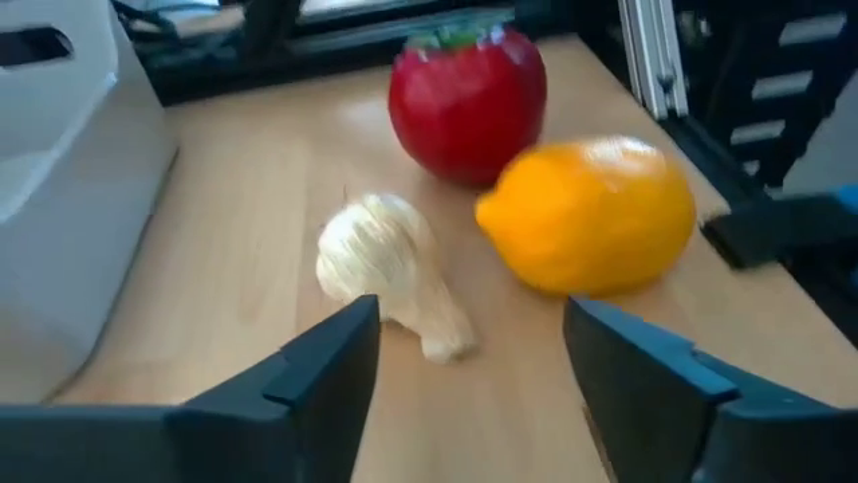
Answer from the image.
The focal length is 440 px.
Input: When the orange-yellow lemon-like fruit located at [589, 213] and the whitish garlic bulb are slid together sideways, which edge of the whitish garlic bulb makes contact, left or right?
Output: Right
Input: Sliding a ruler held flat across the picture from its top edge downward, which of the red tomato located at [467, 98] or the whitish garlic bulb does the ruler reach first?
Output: The red tomato
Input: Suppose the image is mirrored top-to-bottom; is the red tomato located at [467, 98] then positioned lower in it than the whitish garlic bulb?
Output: Yes
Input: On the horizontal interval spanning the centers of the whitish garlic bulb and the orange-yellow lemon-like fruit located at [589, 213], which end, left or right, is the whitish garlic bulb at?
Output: Left
